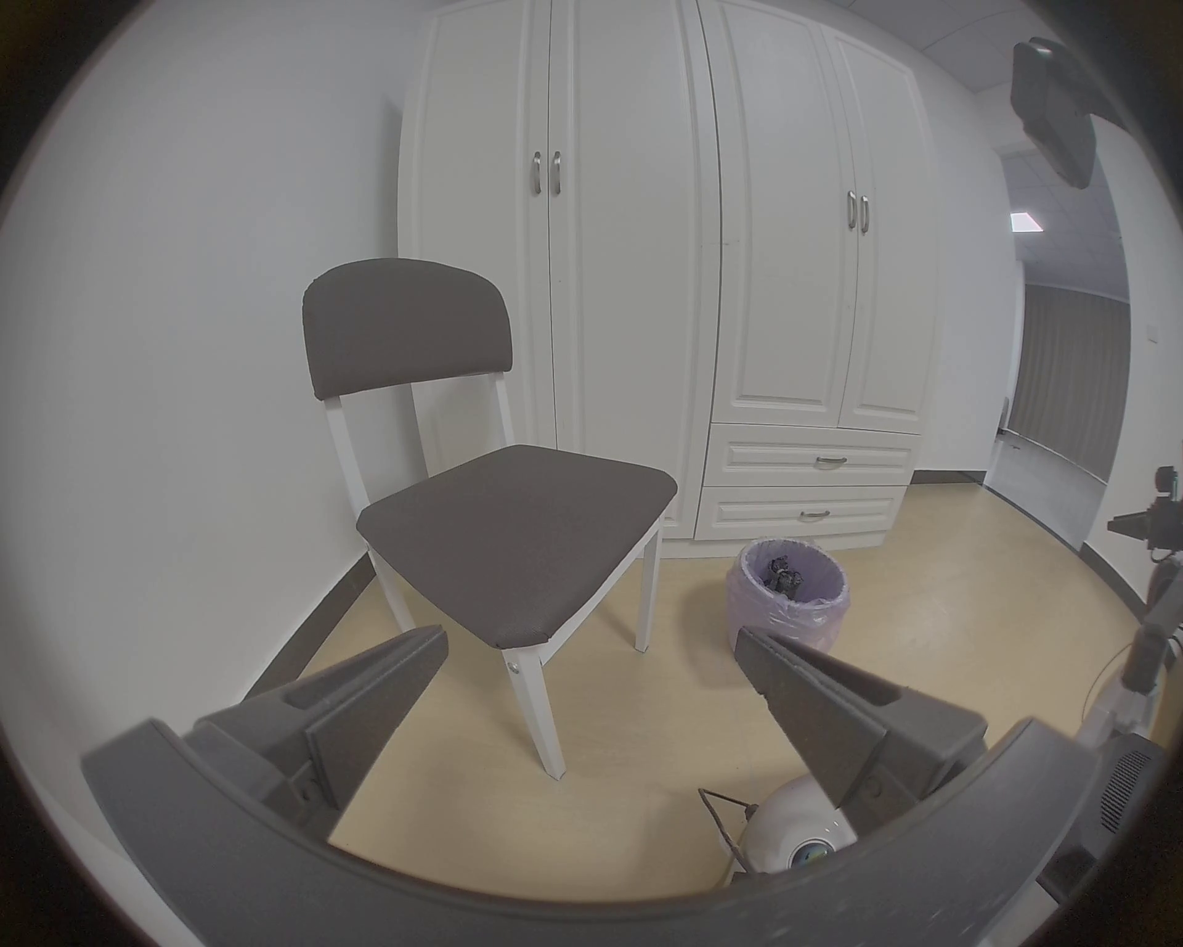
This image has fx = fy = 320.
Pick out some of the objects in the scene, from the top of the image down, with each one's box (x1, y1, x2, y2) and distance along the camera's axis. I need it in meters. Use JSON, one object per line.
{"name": "brown chair", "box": [303, 259, 677, 779], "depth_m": 0.343}
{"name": "purple trash can", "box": [726, 538, 850, 651], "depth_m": 0.458}

